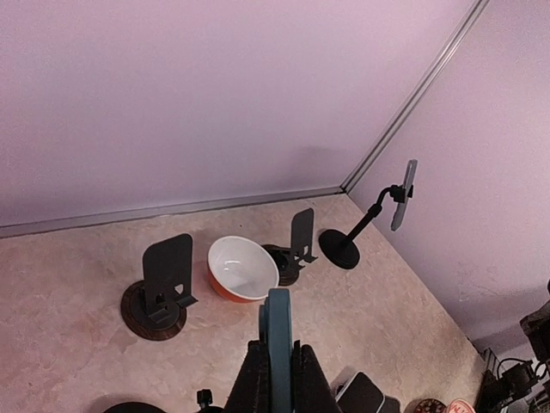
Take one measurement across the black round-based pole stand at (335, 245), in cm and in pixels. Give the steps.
Physical size ≈ 11.2 cm
Edges: (322, 232), (356, 266)
Apparent size = √((356 - 322)² + (266 - 232)²) = 48 px
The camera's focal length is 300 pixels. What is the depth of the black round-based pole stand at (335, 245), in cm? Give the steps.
Depth = focal length · physical size / apparent size = 300 · 11.2 / 48 = 70.0 cm
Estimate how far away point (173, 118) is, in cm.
42.4
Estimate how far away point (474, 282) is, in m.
0.757
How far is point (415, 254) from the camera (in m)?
0.891
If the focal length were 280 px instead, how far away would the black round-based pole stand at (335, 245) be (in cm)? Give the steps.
Depth = focal length · physical size / apparent size = 280 · 11.2 / 48 = 65.3 cm
